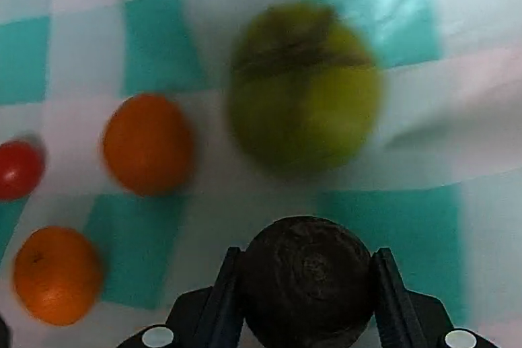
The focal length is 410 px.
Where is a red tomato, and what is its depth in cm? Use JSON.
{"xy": [12, 165], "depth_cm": 18.3}
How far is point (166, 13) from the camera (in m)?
0.184
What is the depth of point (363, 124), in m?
0.142
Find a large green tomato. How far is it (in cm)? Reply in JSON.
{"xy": [304, 96], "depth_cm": 12.9}
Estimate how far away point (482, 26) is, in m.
0.158
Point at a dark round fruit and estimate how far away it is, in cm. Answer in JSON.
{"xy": [304, 272], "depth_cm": 10.3}
